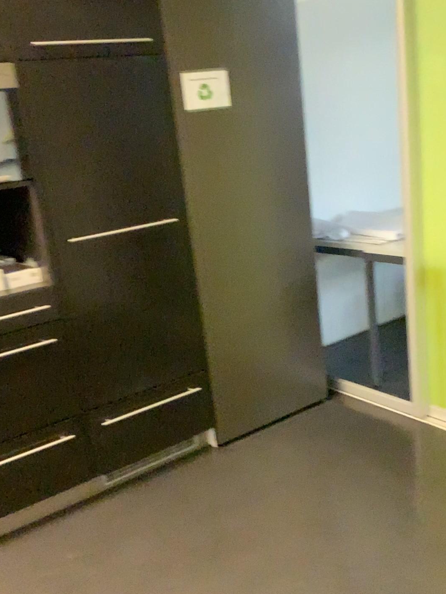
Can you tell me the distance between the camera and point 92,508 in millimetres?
2595

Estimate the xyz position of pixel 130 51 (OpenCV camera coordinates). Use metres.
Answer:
(-0.34, -0.90, 2.47)

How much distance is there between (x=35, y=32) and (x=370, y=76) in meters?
2.42

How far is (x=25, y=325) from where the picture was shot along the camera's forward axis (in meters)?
2.40

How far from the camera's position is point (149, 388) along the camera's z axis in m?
2.75

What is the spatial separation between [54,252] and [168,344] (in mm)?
623

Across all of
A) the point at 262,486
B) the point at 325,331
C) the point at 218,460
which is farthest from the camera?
the point at 325,331

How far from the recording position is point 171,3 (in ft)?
8.38

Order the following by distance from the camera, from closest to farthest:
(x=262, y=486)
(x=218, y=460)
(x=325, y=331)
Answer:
1. (x=262, y=486)
2. (x=218, y=460)
3. (x=325, y=331)

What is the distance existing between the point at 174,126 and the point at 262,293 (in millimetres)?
847

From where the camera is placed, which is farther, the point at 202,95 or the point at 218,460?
the point at 218,460

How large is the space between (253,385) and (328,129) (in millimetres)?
1709

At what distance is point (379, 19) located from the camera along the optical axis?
3906mm

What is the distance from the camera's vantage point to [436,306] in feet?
9.43

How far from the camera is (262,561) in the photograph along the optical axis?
7.09 ft

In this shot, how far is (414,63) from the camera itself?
2.61 meters

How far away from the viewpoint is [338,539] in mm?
2230

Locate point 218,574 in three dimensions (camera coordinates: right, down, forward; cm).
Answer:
(-1, 88, 212)

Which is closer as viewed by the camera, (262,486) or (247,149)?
(262,486)

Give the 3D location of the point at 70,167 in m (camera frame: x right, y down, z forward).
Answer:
(-0.55, -0.46, 2.41)

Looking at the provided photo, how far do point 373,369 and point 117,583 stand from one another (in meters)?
1.98

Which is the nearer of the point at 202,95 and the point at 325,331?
the point at 202,95

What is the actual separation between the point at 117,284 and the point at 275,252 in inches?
31.4
